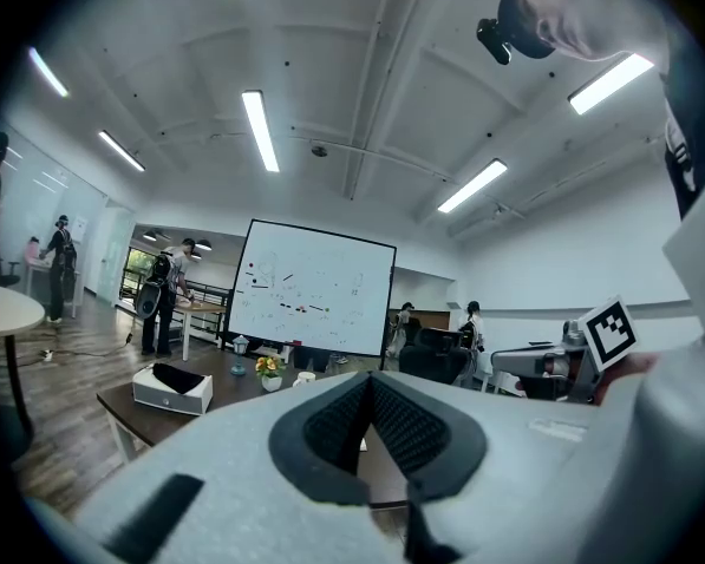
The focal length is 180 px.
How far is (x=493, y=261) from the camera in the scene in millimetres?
2823

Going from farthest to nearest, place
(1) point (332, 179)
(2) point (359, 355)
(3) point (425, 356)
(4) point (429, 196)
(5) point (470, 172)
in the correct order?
(1) point (332, 179) → (4) point (429, 196) → (5) point (470, 172) → (2) point (359, 355) → (3) point (425, 356)

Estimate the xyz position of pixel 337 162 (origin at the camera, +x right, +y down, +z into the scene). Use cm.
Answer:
(-29.0, -209.6, 279.0)

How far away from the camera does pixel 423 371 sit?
1.068 meters

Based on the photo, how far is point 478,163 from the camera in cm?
192.2

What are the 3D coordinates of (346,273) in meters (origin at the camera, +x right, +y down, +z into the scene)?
(-0.045, -0.067, 1.342)

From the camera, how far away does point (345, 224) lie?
339.6 centimetres

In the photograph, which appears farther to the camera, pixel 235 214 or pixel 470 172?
pixel 235 214

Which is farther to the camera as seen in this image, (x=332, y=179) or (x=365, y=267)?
(x=332, y=179)

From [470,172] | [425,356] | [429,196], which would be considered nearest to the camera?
[425,356]

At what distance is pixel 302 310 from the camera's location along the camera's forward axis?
1.261 m

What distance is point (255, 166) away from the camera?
3107 millimetres

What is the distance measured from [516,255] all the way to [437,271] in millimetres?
1594

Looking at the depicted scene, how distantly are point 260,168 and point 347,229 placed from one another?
229.4 centimetres

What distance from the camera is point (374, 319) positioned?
4.339 feet

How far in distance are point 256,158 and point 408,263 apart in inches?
144.89

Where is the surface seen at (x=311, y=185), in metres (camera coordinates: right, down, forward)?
(-0.865, -1.981, 3.397)

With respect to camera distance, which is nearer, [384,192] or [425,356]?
[425,356]

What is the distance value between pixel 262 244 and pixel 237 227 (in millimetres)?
2473

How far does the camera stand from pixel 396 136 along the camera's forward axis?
6.635ft

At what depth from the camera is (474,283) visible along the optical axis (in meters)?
3.221

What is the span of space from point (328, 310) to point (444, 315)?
3.946 m

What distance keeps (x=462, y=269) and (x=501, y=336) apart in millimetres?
1729
